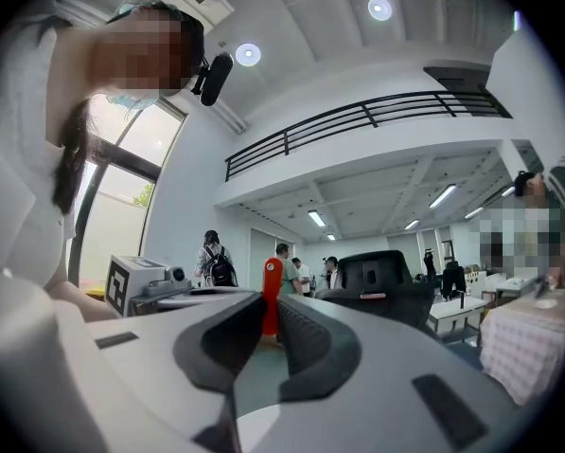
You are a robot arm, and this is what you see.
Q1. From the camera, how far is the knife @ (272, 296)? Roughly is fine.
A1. 10 centimeters

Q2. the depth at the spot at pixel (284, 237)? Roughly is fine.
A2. 482 centimeters

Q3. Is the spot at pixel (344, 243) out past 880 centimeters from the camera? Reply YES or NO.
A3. NO

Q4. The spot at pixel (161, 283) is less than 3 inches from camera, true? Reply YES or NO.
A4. NO

